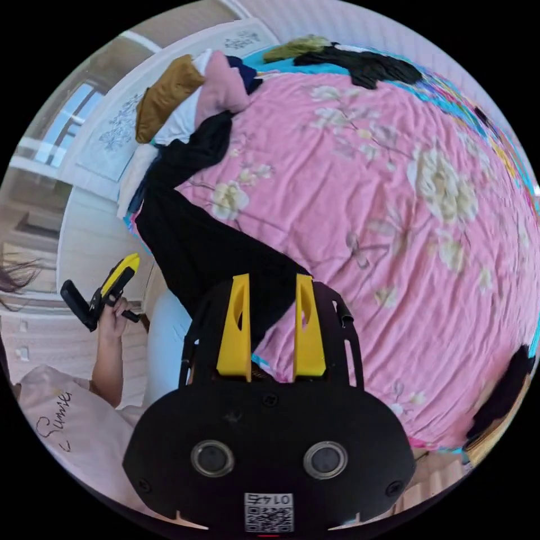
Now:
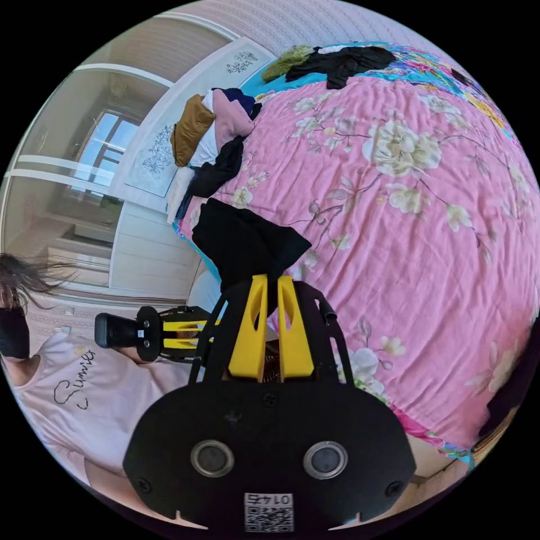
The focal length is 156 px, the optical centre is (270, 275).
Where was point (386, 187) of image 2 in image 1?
[436, 232]
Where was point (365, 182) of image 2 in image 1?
[418, 221]
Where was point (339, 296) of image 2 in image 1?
[377, 360]
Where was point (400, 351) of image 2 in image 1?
[422, 400]
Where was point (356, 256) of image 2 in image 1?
[402, 315]
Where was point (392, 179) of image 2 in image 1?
[441, 225]
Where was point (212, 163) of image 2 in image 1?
[185, 141]
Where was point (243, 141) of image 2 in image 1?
[233, 118]
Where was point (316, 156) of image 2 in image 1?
[350, 162]
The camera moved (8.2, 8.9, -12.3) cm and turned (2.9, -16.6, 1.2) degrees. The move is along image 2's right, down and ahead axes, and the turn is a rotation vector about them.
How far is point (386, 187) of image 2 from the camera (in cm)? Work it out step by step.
Match in image 1: (436, 232)
Lens distortion: too large to triangulate
Depth by eye ≈ 19.9 cm
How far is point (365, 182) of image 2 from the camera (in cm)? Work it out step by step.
Match in image 1: (418, 221)
Lens distortion: too large to triangulate
Depth by eye ≈ 22.3 cm
